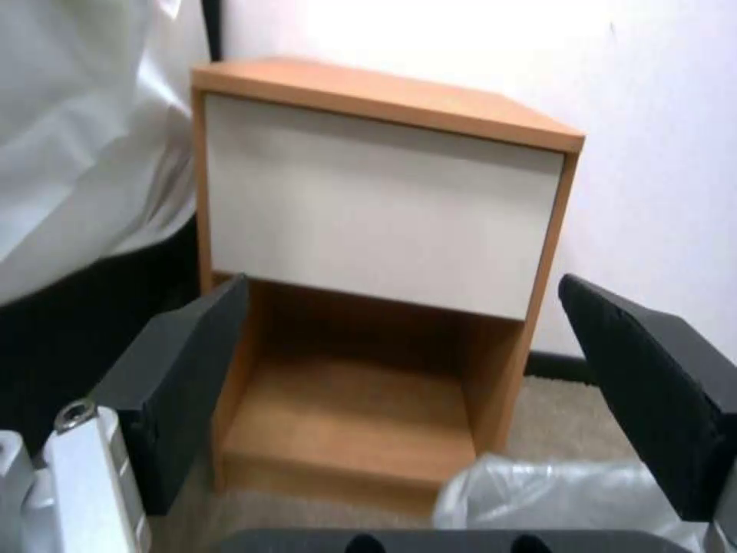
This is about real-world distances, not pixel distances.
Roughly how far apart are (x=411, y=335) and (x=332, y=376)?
0.639 feet

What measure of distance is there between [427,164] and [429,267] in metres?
0.082

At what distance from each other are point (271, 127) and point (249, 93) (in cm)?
3.1

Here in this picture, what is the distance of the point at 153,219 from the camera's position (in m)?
0.382

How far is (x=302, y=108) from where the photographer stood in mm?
356

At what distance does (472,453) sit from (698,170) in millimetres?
554

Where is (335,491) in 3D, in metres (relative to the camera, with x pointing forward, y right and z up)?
(0.542, -0.050, -0.234)

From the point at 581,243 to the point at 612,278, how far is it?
0.089 m

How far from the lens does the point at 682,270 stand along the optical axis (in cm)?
71.5

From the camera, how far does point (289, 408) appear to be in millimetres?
590

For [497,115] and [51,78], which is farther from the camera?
[497,115]

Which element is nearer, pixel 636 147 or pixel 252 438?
pixel 252 438

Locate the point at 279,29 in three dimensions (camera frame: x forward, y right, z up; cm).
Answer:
(62.7, -15.2, 31.2)

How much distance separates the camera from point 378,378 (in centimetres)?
67.1

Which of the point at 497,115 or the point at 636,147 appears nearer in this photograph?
the point at 497,115

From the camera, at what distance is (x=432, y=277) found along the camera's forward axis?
402 mm

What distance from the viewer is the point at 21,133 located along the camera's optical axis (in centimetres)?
19.6

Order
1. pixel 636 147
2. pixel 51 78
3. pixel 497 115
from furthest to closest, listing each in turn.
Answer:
pixel 636 147 > pixel 497 115 > pixel 51 78

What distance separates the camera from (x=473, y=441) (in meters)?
0.582

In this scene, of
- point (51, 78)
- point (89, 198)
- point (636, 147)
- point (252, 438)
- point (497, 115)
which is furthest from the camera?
point (636, 147)

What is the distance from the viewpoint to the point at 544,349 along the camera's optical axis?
0.786m

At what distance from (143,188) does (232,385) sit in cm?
26.0

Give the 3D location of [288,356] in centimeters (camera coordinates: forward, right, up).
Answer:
(68.1, -14.7, -10.9)
